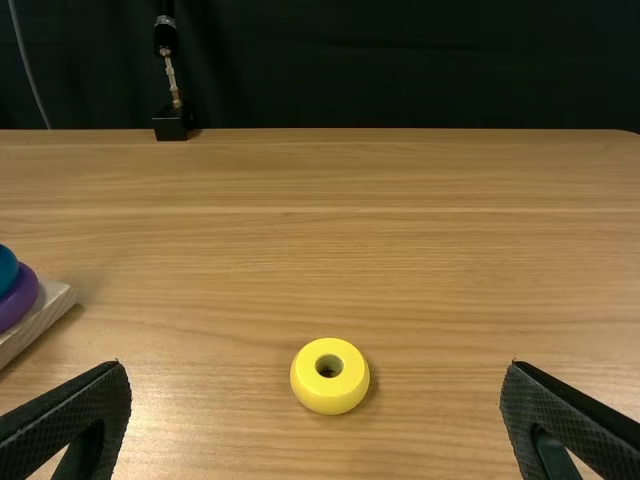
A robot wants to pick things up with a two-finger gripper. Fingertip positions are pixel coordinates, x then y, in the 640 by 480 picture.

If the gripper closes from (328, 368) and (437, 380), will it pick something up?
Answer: No

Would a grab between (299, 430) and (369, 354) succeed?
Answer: Yes

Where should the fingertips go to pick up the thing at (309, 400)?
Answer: [[275, 382], [385, 385]]

